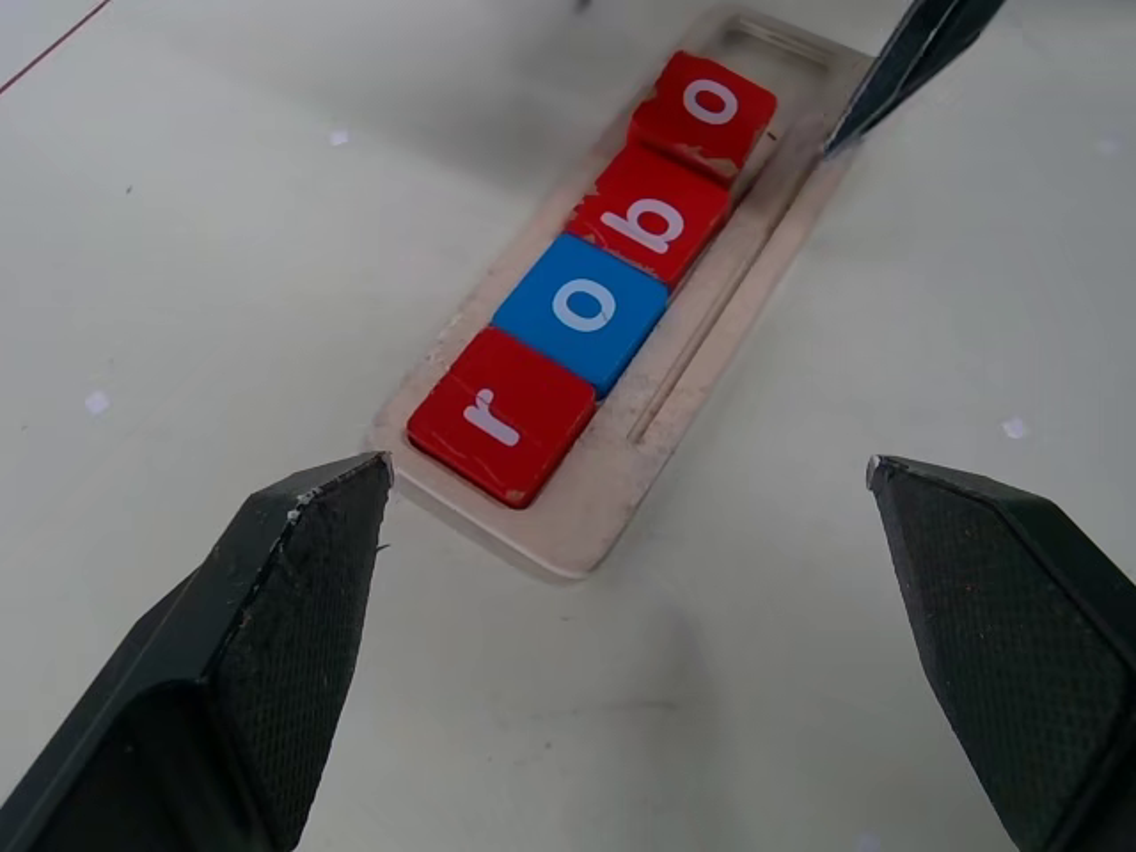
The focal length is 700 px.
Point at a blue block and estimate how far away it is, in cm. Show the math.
Location: (586, 309)
Edges: (529, 272), (639, 345)
Apparent span = √((639 - 529)² + (345 - 272)²) = 132 px
Real span ≈ 3.2 cm
Distance = focal length · real span / apparent span = 700 · 3.2 / 132 = 17.0 cm
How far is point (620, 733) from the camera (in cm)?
13.3
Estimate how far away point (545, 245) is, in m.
0.177
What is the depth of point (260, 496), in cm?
7.6
